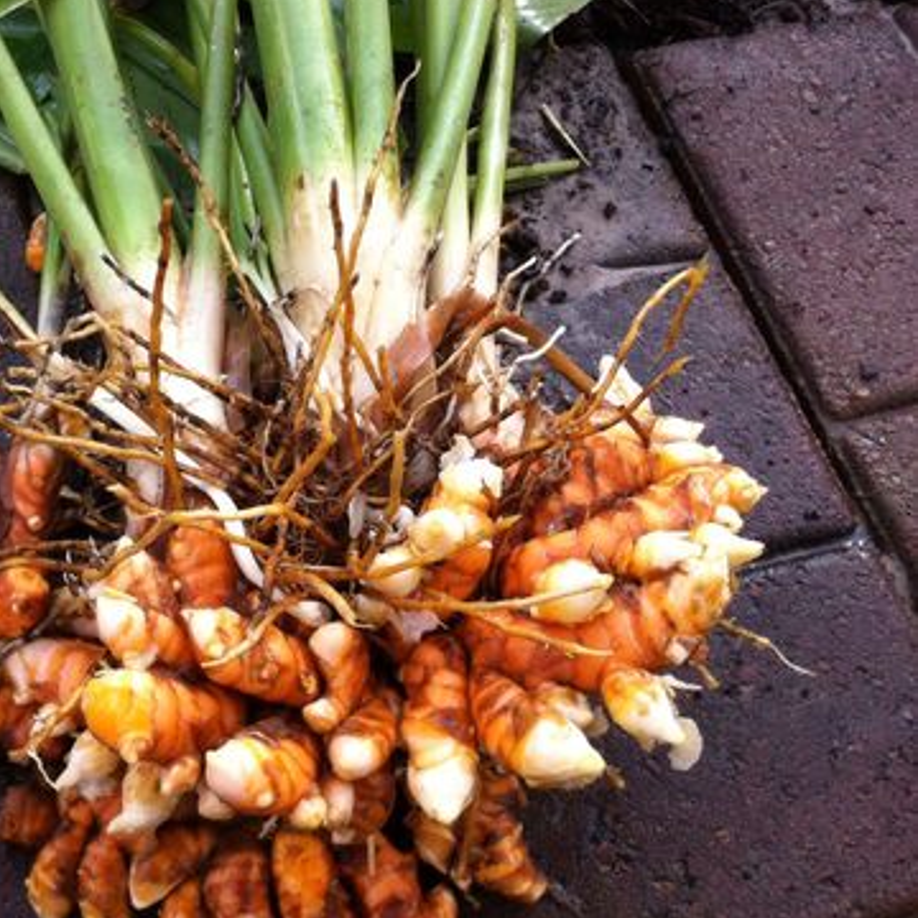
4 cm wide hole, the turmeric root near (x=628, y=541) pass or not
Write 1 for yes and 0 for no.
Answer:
1
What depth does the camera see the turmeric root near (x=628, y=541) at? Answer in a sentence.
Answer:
The turmeric root near (x=628, y=541) is at a depth of 62.2 cm.
